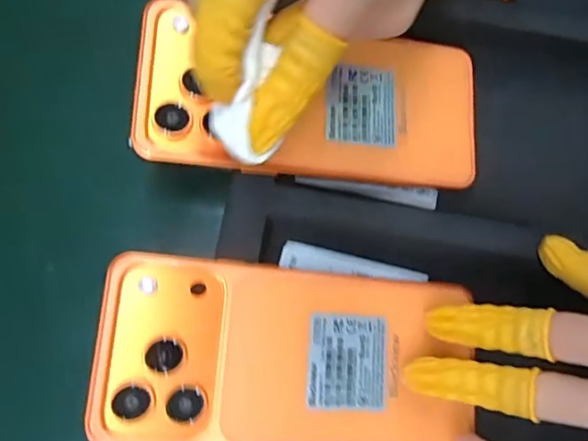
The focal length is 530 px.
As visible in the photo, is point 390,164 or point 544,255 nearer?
point 544,255

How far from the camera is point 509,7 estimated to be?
0.277 metres

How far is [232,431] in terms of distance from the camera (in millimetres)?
216

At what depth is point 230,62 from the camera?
0.586ft

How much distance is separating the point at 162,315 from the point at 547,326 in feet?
0.499

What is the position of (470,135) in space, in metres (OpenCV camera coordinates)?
(0.089, -0.043, 0.266)

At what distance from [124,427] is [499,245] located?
0.580 feet

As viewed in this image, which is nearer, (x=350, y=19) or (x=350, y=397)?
(x=350, y=19)

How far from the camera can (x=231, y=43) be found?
174mm

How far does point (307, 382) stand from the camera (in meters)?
0.227

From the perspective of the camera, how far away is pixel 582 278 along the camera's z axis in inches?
8.69

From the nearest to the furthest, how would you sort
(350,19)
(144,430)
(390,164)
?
(350,19) → (144,430) → (390,164)

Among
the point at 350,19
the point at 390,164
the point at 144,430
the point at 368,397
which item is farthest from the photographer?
the point at 390,164

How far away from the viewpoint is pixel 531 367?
20.4 centimetres

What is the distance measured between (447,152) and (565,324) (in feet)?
0.332

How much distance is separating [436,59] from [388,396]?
16.7cm

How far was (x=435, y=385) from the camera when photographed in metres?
0.217

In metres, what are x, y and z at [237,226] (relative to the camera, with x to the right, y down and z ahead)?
(-0.026, 0.003, 0.247)

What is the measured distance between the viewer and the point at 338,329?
23.4cm

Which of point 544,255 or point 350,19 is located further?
point 544,255

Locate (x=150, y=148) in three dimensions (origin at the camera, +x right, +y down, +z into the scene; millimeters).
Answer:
(-62, -31, 235)

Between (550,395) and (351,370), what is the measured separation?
0.079m

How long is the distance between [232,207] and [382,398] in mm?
109
